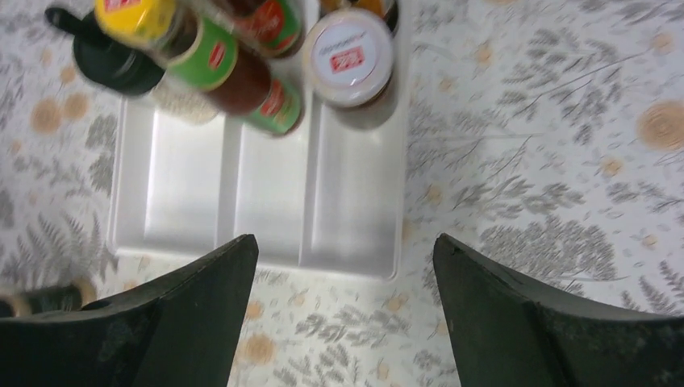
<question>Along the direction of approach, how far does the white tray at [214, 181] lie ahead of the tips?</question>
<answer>15.3 centimeters.</answer>
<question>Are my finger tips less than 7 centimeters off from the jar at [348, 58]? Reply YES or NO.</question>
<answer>NO.</answer>
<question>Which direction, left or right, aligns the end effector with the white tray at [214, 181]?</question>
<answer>Left.</answer>
